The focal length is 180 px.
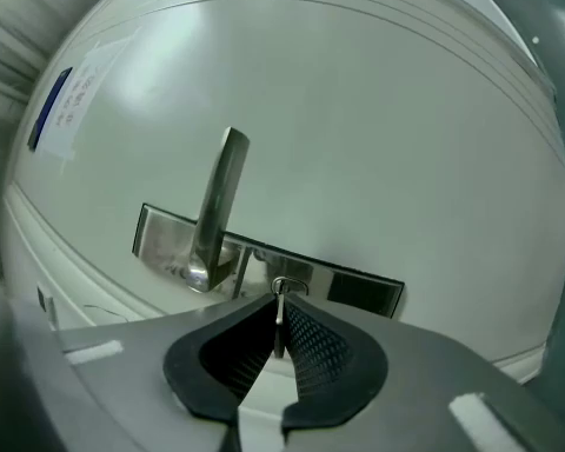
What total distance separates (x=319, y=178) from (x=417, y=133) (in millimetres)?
146

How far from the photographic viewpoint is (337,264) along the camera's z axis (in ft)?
0.596

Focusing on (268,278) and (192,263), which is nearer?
(192,263)

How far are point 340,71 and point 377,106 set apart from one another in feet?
0.226

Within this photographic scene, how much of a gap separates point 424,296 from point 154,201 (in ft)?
1.148

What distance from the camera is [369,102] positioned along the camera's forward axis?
17.7 centimetres

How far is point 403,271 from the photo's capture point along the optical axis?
177mm

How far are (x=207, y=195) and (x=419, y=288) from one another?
0.801 feet

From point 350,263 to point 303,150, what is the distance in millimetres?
132

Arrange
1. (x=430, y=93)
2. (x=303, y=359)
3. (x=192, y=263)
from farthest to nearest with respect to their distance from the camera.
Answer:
(x=430, y=93)
(x=192, y=263)
(x=303, y=359)

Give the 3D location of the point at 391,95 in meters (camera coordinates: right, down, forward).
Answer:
(0.142, -0.168, 0.175)

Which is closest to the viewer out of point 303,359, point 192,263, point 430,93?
point 303,359

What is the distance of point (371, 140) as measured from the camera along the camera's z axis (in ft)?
0.585

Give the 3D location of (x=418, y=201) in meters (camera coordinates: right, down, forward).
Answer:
(0.158, -0.026, 0.176)

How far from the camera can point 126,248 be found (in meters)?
0.196

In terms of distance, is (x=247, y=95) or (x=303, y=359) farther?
(x=247, y=95)

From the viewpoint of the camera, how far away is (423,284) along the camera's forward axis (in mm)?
176

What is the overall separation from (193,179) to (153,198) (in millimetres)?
61

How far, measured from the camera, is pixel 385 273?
7.02 inches

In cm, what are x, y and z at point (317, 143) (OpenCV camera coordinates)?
(3.8, -9.1, 18.2)

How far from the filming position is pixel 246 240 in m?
0.186

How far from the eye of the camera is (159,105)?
0.191 meters

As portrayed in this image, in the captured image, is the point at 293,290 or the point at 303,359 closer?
the point at 303,359
